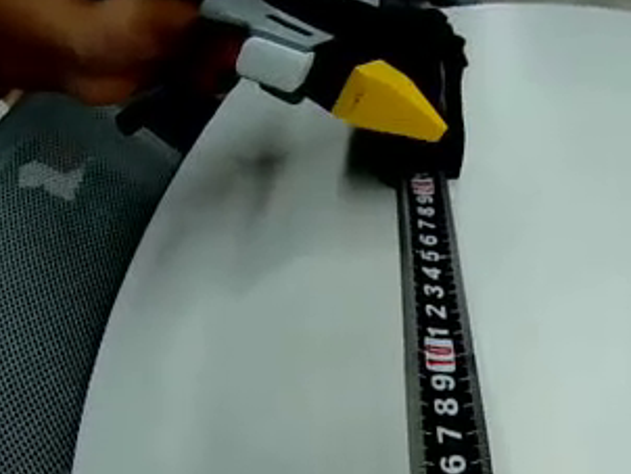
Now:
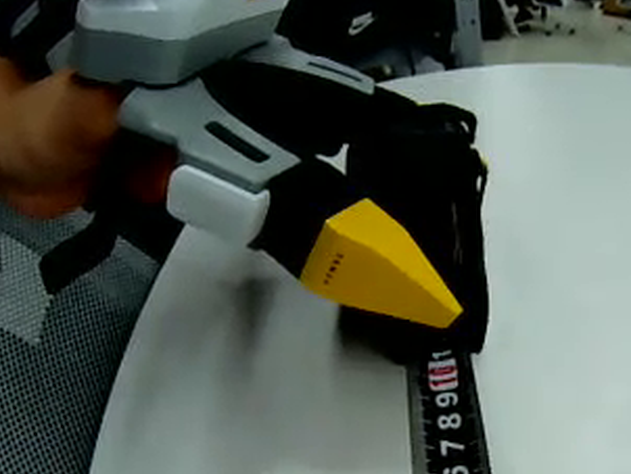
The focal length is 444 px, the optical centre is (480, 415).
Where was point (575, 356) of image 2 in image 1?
[536, 187]
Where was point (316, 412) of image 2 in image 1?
[324, 228]
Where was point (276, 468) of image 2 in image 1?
[287, 267]
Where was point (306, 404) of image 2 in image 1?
[315, 224]
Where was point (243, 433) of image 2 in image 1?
[260, 249]
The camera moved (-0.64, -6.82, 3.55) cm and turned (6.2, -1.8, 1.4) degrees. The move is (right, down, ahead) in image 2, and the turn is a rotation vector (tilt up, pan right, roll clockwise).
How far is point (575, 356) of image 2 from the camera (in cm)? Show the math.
In image 1: (536, 187)
Lens distortion: too large to triangulate
Depth ≈ 17.2 cm
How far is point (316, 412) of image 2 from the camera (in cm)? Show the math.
In image 1: (324, 228)
Lens distortion: too large to triangulate
Depth ≈ 17.3 cm
